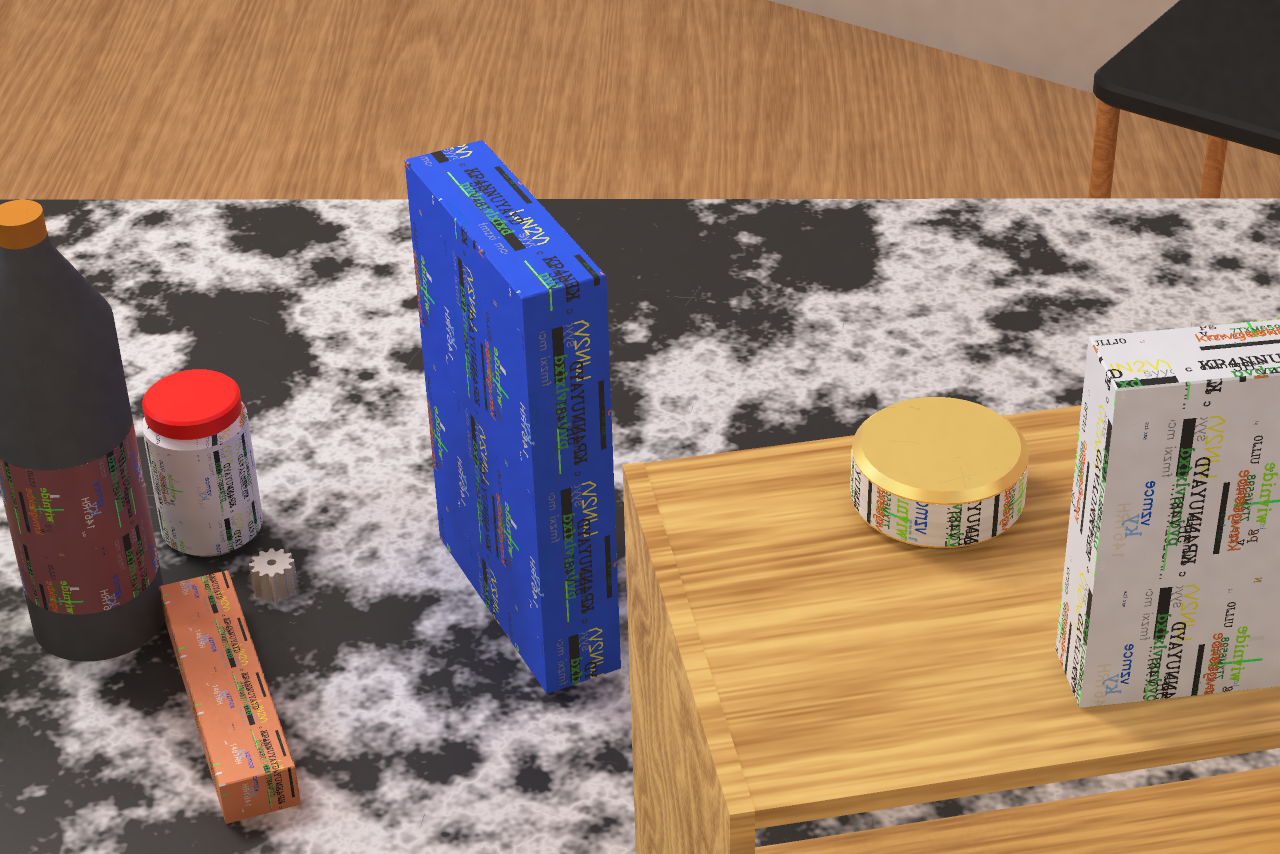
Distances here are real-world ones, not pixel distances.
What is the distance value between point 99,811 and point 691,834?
1.528 ft

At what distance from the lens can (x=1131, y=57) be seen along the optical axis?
2.943m

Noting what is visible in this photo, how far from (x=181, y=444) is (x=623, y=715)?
34.6cm

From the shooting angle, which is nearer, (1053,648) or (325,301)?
(1053,648)

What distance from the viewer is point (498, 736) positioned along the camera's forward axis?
1462 millimetres

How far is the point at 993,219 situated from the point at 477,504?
627mm

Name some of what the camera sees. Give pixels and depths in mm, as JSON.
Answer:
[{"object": "box", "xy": [229, 698], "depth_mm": 1448}]

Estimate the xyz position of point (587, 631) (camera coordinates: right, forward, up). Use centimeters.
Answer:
(-3.3, 147.8, -12.8)

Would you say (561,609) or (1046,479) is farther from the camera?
(561,609)

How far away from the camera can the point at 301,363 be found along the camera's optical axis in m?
1.799

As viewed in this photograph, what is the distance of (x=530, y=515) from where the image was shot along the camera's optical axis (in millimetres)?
1416

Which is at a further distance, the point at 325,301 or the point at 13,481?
the point at 325,301

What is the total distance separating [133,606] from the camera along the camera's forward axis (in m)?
1.518

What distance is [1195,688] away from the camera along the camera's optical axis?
1.037 meters

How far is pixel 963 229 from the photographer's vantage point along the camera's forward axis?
6.348 feet

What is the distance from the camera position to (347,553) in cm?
161.1

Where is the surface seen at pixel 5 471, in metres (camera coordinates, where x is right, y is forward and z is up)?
(-0.390, 1.450, -0.027)

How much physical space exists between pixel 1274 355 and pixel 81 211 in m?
1.279
